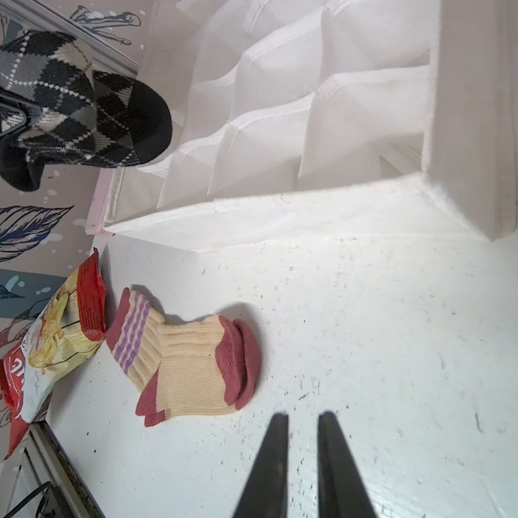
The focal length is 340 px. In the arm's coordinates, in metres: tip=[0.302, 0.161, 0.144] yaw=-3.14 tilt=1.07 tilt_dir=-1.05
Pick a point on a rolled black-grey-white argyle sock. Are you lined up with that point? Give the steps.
Rolled black-grey-white argyle sock: pixel (72, 101)
Spot straight below the gripper: (458, 406)
Offset right in the image ~ -0.167 m
Offset up in the image ~ 0.181 m
Image right, in the arm's axes = (cos(yaw), sin(yaw)) = (cos(-3.14), sin(-3.14)) = (-1.000, -0.002)
Image up, in the arm's axes = (-sin(yaw), cos(yaw)) = (0.002, -1.000)
Move = offset right * image right + offset up * image up = -0.167 * (-1.000, -0.002) + 0.181 * (0.002, -1.000) = (0.167, -0.181) m
Target = tip + move = (0.302, 0.161) + (0.167, -0.181) = (0.469, -0.020) m
Distance to move = sqrt(0.167**2 + (-0.181)**2) = 0.246 m
Lined up (within 0.02 m)? 0.246 >= 0.02, so no
